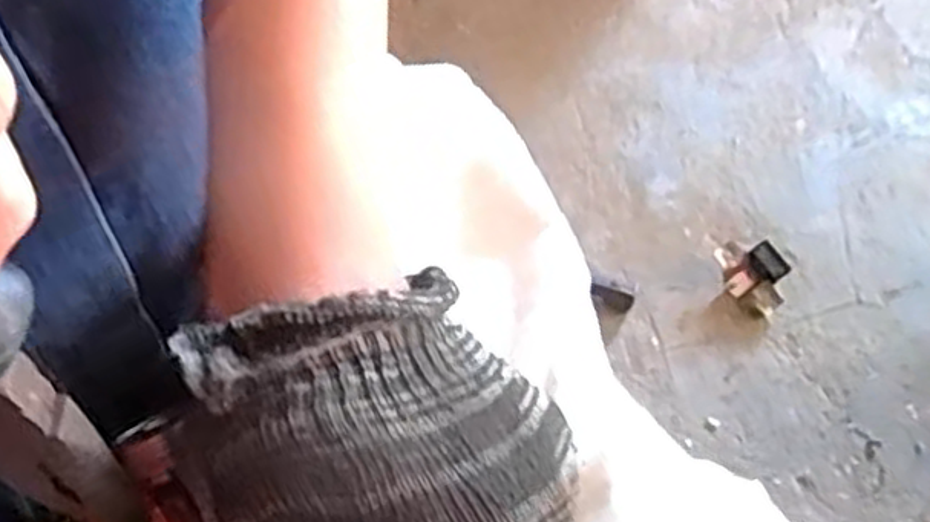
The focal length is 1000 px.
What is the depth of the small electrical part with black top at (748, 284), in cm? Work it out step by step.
Opposite edges: (765, 239), (765, 320)
Real size ~ 7.2 cm
Apparent size = 320 - 239 = 81 px
Depth = focal length * real size / apparent size = 1000 * 7.2 / 81 = 88.9 cm
